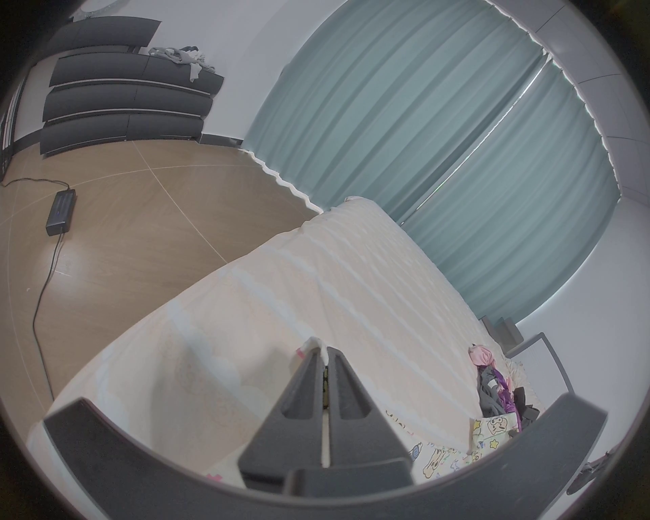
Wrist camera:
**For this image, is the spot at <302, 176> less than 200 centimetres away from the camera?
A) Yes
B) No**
A

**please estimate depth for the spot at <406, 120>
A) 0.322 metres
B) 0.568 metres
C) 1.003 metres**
C

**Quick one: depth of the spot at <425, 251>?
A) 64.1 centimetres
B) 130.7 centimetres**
B

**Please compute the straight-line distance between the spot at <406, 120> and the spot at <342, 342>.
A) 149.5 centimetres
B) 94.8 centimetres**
A

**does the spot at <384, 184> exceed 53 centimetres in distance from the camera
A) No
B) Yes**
B

